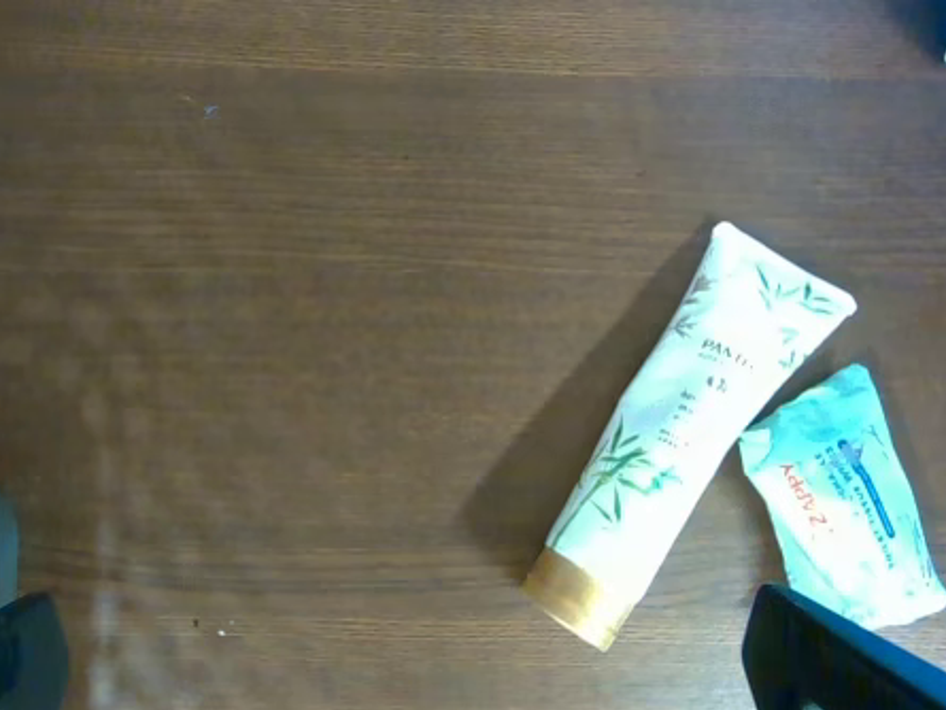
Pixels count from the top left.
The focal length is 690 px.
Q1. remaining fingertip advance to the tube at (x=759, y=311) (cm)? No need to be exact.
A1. 24

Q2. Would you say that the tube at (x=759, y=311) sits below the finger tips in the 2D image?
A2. no

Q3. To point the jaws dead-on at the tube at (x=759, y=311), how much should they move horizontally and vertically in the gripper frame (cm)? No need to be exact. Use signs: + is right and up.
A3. (17, -4)

